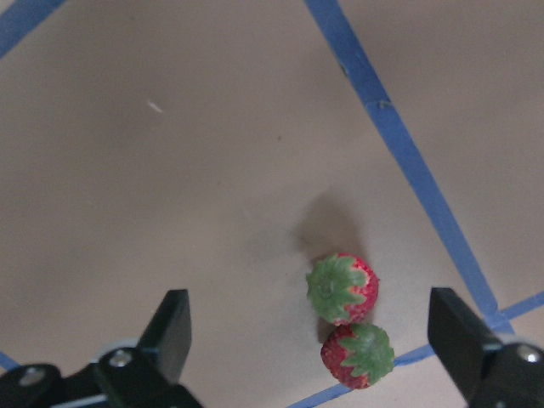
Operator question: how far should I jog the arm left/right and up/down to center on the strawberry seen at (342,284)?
1.5 cm to the right, then 0.2 cm up
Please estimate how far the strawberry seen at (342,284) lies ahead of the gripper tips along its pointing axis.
Approximately 1.0 cm
